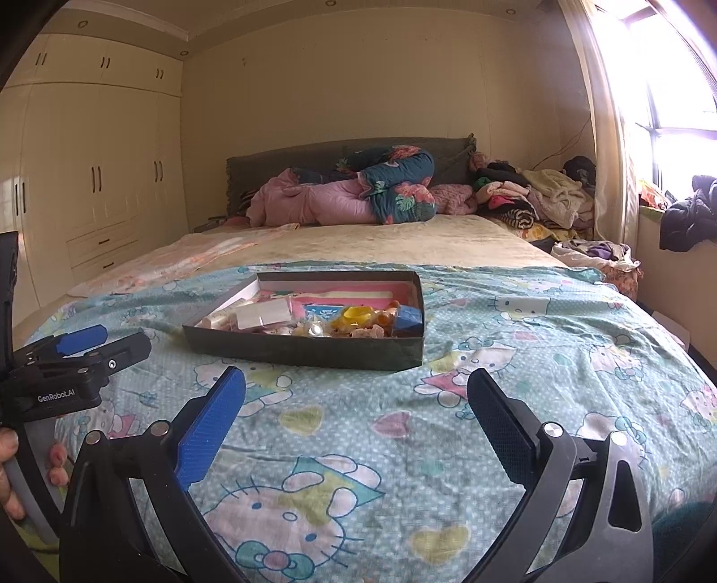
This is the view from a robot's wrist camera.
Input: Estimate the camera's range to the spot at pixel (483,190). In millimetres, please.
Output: The spot at pixel (483,190) appears at a camera distance of 1572 millimetres.
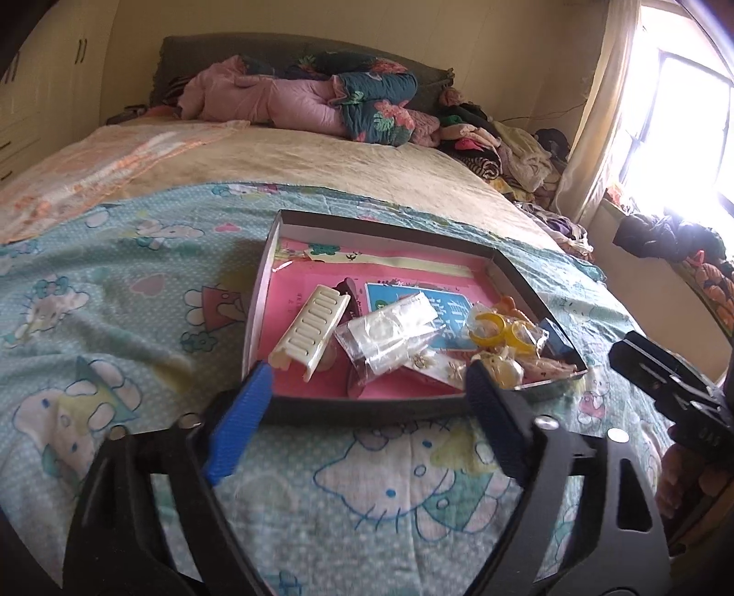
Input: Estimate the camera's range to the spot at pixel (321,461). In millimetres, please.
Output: The spot at pixel (321,461) appears at a camera distance of 142 millimetres.
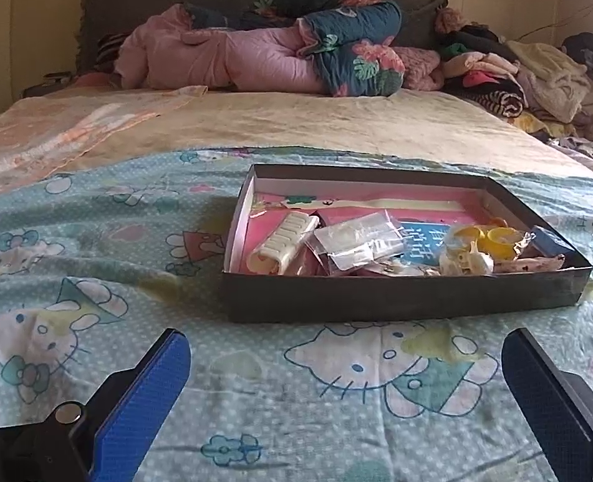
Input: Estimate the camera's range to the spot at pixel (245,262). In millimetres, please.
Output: The spot at pixel (245,262) appears at a camera distance of 326 millimetres.
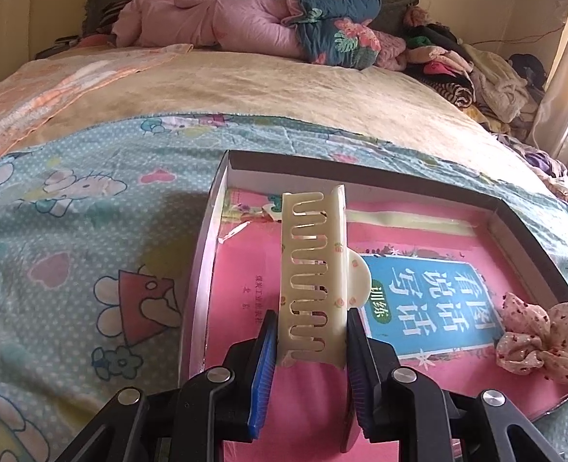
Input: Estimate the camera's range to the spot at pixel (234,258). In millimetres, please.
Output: The spot at pixel (234,258) appears at a camera distance of 196 millimetres.
